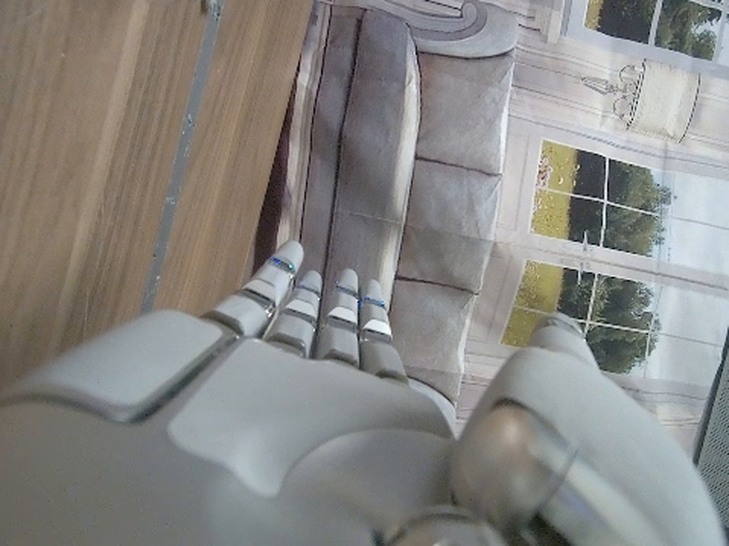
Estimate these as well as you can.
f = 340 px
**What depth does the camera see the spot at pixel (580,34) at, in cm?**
It's roughly 56 cm from the lens.

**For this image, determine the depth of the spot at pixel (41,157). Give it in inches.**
7 in or so.

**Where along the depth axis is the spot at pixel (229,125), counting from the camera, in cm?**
The depth is 38 cm.

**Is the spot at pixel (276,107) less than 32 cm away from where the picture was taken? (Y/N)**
N

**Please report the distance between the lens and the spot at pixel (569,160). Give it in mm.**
553 mm or so.

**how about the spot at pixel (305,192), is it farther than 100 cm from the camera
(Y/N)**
N

